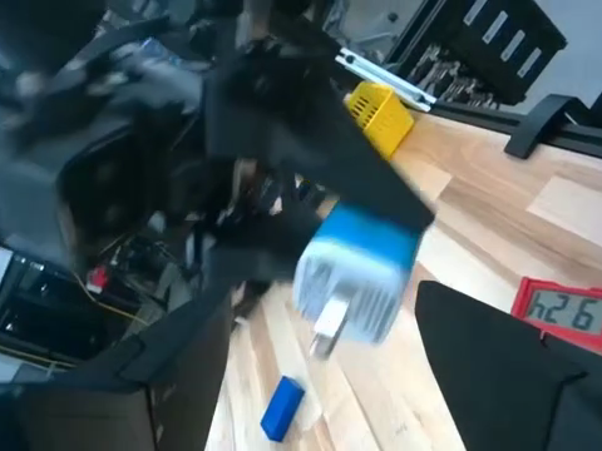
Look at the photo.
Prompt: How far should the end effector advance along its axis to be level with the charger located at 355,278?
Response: 0.5 inches

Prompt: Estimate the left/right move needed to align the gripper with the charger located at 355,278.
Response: 0.3 inches to the right

